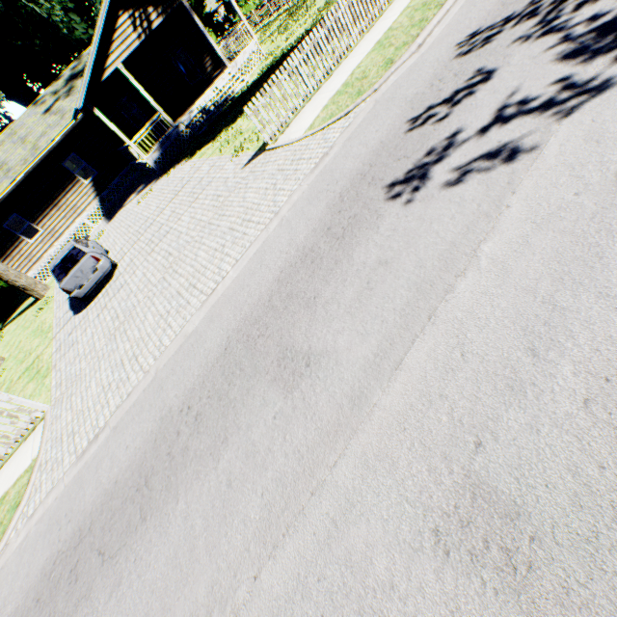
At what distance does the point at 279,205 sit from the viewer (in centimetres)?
734

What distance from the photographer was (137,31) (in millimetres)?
15500

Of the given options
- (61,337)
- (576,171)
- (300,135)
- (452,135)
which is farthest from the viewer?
(61,337)

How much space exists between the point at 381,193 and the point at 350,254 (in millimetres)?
1363

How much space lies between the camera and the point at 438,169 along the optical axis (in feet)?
16.2

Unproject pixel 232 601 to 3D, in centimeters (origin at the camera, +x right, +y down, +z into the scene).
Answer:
(-78, 302, 318)

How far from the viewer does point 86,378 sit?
831 cm

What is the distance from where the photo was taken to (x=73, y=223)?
20.3 m

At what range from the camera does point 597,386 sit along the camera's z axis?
250 centimetres

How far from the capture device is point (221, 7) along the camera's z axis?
240 ft

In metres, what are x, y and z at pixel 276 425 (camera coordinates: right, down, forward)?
(-0.42, 1.54, 4.05)

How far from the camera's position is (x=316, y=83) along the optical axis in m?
10.2

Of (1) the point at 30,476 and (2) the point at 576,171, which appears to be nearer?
(2) the point at 576,171

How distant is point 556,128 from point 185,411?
685cm

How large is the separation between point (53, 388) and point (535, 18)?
14665 mm

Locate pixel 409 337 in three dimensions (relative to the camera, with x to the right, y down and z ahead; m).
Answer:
(1.19, 0.35, 3.65)

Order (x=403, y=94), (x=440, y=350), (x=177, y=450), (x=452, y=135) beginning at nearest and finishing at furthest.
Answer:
(x=440, y=350)
(x=177, y=450)
(x=452, y=135)
(x=403, y=94)

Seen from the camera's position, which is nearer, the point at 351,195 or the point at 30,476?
the point at 351,195

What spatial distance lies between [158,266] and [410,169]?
810cm

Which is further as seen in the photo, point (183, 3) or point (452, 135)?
point (183, 3)

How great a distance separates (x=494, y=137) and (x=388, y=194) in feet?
5.46

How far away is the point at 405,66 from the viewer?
24.9ft

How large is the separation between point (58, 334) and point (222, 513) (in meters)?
12.4
